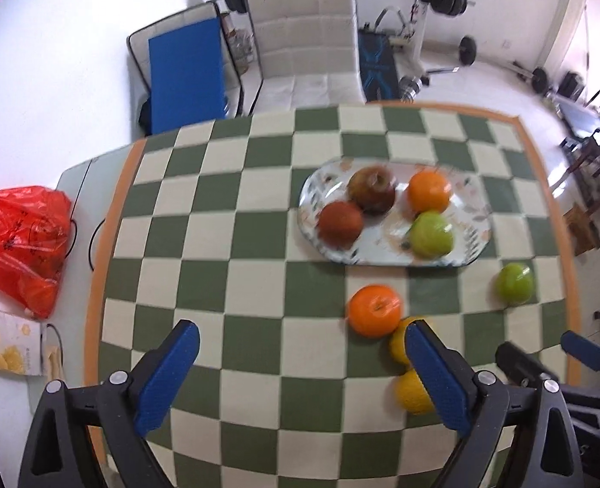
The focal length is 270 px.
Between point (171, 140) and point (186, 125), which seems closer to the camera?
point (171, 140)

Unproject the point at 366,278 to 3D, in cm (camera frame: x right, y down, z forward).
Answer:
(8.6, 4.4, 32.9)

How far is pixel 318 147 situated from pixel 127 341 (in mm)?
438

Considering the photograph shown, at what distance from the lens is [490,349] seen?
0.892 feet

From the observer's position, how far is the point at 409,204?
35.0 cm

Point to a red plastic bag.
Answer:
(15,242)

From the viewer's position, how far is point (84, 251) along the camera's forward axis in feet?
1.323

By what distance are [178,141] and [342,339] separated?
46.2 centimetres

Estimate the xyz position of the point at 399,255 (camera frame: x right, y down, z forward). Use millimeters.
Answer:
(126, 14, 319)

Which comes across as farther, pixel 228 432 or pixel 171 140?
pixel 171 140

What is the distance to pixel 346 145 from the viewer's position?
40.6 cm

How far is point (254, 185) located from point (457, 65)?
2272 millimetres

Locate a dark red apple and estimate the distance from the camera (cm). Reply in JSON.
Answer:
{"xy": [373, 190], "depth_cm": 30.2}

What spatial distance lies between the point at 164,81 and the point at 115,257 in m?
0.744

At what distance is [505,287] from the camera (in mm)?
265

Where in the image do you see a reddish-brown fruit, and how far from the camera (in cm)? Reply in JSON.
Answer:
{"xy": [341, 224], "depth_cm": 29.6}

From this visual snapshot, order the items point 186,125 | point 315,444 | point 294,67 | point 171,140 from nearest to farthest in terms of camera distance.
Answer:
point 315,444
point 171,140
point 186,125
point 294,67

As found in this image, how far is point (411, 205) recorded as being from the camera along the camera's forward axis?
32.8 cm

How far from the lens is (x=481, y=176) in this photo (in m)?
0.361

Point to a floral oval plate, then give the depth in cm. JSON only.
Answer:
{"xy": [477, 208], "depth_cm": 32.2}

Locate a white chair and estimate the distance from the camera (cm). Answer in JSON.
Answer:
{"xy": [307, 44], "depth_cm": 80.7}

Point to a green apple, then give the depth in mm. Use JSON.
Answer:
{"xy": [431, 235], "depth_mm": 285}

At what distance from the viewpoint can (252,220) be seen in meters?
0.376
